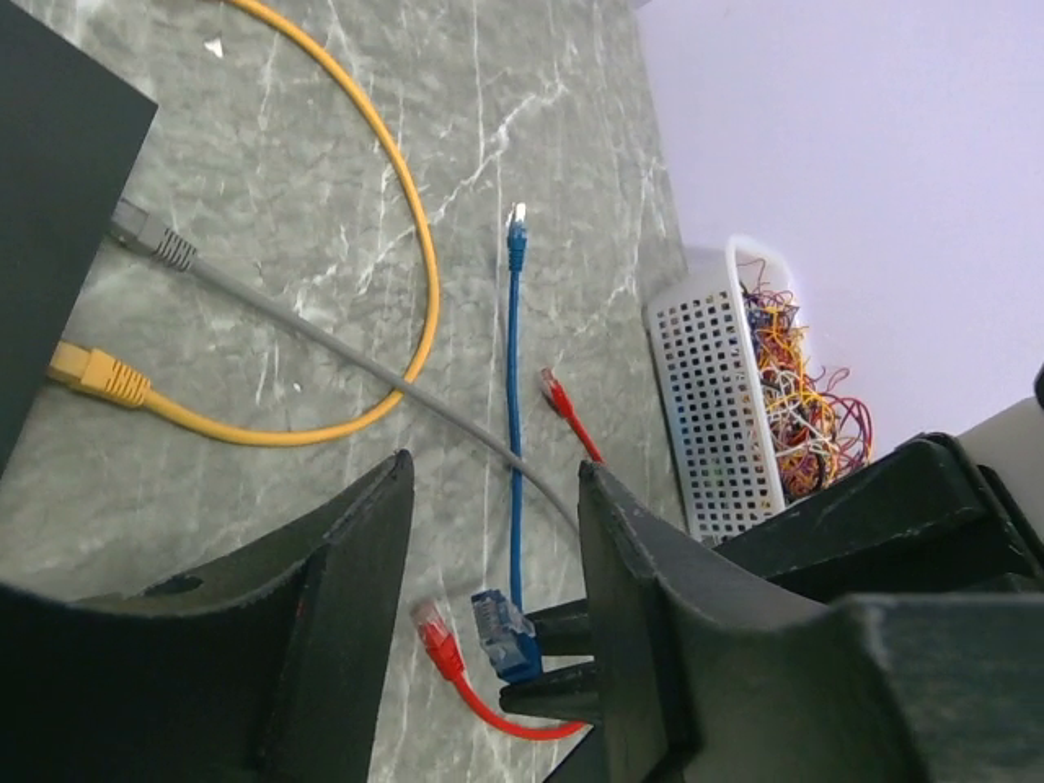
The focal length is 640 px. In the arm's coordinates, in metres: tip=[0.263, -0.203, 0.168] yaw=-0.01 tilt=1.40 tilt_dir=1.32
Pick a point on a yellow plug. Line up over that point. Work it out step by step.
Yellow plug: pixel (95, 374)
Where the gripper would land: (162, 532)
Offset right in the picture ≈ -0.041 m
Offset up in the picture ≈ 0.045 m
Picture right, in the arm's axes = (cos(yaw), sin(yaw)) = (cos(-0.01), sin(-0.01)) = (1.000, -0.010)
Picture up, in the arm's axes = (-sin(yaw), cos(yaw)) = (0.010, 1.000)
Move = offset right * picture right + offset up * picture up = -0.041 * (1.000, -0.010) + 0.045 * (0.010, 1.000) = (-0.041, 0.045) m
New position = tip + move = (0.263, -0.203) + (-0.041, 0.045) = (0.222, -0.158) m
Distance to move = sqrt((-0.041)^2 + 0.045^2) = 0.061 m
Lined up already (within 0.02 m)? 0.061 >= 0.02, so no
